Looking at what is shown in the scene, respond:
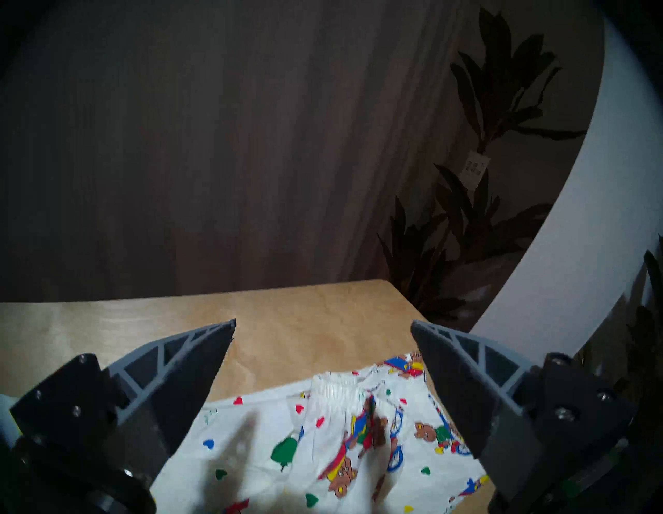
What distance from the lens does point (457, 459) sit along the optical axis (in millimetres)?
220

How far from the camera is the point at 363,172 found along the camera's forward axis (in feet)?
3.17

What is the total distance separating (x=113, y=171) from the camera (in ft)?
1.95

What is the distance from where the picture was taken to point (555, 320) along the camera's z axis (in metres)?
0.43

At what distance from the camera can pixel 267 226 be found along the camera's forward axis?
0.91 m

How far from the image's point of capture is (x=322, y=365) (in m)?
0.31

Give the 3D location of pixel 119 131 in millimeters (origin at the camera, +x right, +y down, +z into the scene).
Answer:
(-538, -321, 550)

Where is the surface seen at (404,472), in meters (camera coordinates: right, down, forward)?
(0.075, 0.214, 0.215)

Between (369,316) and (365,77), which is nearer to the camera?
(369,316)

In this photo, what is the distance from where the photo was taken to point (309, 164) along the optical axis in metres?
0.85

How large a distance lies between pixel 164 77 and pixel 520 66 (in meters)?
1.03

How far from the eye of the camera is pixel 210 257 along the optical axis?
2.878 feet

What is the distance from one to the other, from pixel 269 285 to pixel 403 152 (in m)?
0.79

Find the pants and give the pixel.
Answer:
[337,448]

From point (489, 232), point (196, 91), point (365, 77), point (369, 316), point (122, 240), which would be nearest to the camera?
point (369, 316)

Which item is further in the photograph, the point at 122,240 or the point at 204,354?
the point at 122,240

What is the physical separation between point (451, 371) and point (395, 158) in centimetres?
104.8

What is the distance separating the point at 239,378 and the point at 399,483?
19.2 centimetres
